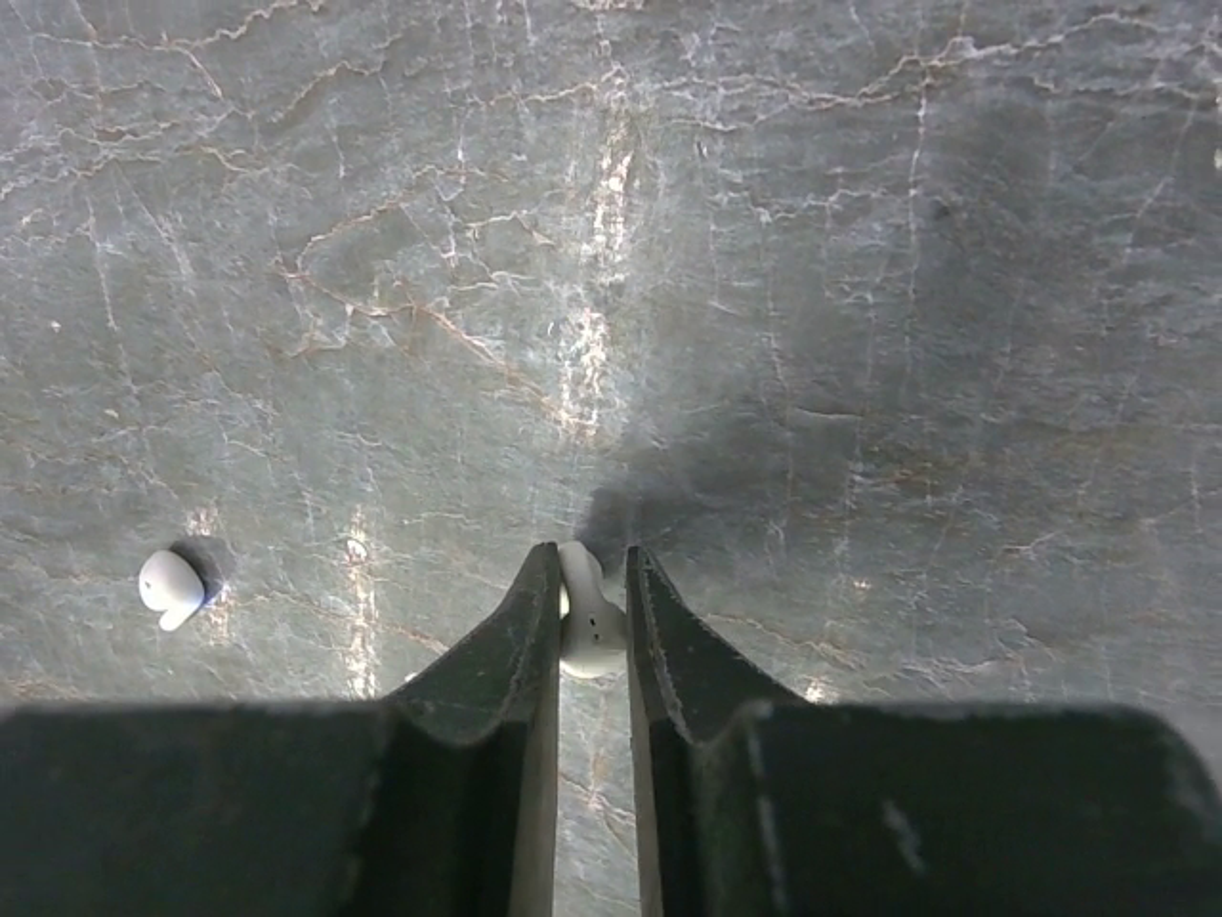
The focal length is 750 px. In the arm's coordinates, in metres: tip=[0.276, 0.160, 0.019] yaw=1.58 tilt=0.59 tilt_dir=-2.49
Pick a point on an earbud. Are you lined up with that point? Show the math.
Earbud: at (592, 621)
Going straight down, the gripper lands at: (616, 541)
Gap right in the image ≈ 0.001 m
Gap up in the image ≈ -0.010 m
Image right, in the arm's axes = (cos(yaw), sin(yaw)) = (cos(1.58), sin(1.58)) = (-0.009, 1.000)
Image up, in the arm's axes = (-sin(yaw), cos(yaw)) = (-1.000, -0.009)
Move = gap right · image right + gap up · image up = 0.001 · (-0.009, 1.000) + (-0.010) · (-1.000, -0.009) = (0.010, 0.001) m
New position = tip + move = (0.276, 0.160) + (0.010, 0.001) = (0.286, 0.161) m
Length of the move = √(0.010² + 0.001²) = 0.010 m
Lined up (within 0.02 m)? 0.010 < 0.02, so yes
